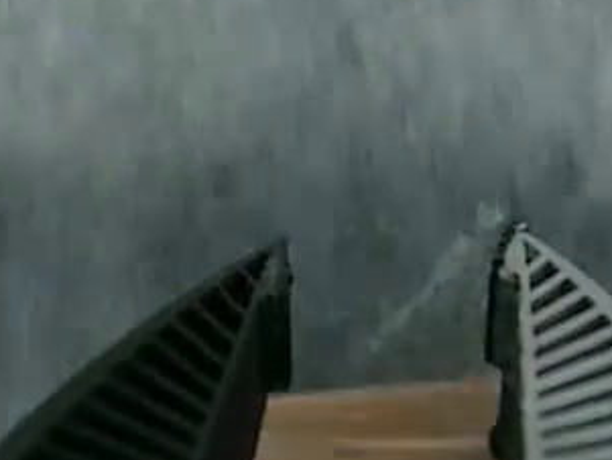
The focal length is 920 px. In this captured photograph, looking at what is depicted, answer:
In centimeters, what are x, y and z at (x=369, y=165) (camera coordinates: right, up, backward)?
(1.3, 1.3, -19.0)

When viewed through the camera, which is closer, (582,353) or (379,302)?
(582,353)

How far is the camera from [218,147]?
0.19m

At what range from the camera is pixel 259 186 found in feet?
0.63

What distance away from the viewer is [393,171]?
0.19m

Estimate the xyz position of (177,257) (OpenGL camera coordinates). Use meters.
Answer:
(-0.026, -0.005, -0.190)

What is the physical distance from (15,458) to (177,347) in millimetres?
26

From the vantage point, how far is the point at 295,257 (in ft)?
0.62

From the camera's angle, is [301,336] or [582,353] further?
[301,336]

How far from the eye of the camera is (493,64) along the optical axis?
19.2cm

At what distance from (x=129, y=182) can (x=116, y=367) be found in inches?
3.64

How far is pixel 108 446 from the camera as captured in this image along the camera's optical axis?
3.76 inches

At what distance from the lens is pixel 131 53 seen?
0.20m

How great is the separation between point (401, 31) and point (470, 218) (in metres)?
0.04

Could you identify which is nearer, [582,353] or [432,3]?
[582,353]

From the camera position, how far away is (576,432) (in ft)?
0.30

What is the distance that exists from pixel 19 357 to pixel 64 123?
49mm

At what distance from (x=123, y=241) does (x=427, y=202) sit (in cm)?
6.3

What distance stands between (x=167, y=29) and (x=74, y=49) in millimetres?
21

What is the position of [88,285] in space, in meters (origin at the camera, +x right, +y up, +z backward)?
(-0.044, -0.011, -0.191)

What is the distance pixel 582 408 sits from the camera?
0.10 metres
